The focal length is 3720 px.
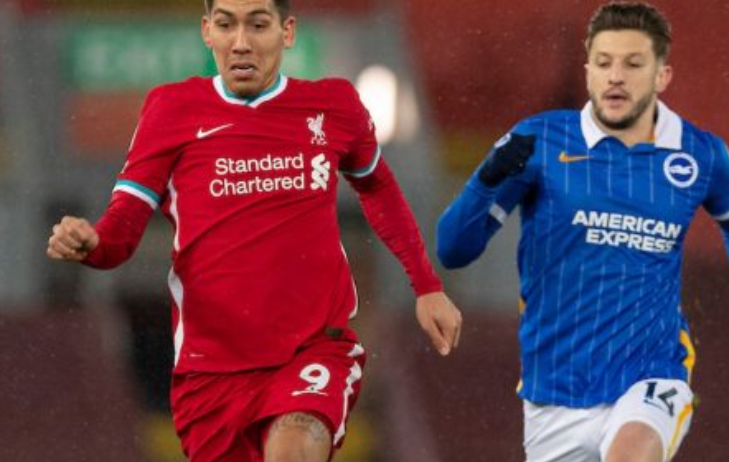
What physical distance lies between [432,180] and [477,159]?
3111 millimetres

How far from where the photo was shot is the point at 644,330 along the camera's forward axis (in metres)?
10.5

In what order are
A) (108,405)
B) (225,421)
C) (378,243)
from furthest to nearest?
1. (108,405)
2. (378,243)
3. (225,421)

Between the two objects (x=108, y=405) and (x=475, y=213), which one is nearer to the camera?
(x=475, y=213)

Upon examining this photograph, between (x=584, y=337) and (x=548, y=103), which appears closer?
(x=584, y=337)

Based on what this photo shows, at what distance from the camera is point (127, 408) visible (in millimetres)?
38309

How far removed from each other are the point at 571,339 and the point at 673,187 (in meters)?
0.53

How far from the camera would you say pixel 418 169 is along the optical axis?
113 ft

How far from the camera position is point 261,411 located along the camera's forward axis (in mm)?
9824

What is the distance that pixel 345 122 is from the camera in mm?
10361

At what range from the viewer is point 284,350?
386 inches

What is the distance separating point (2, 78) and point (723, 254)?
869cm

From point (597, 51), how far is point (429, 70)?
3401cm

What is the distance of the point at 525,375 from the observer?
36.0 feet

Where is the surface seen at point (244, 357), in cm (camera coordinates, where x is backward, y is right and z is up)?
(-990, -32, -34)

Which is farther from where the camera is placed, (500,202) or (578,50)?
(578,50)

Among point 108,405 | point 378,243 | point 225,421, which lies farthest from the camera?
point 108,405

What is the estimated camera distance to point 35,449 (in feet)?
125

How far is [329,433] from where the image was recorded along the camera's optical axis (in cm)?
969

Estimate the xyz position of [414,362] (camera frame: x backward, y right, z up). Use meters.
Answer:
(-43.74, 0.59, -1.54)

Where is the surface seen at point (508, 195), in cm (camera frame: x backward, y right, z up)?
(-1079, 42, 10)

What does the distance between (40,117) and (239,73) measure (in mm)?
27057

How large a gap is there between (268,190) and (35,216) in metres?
24.9
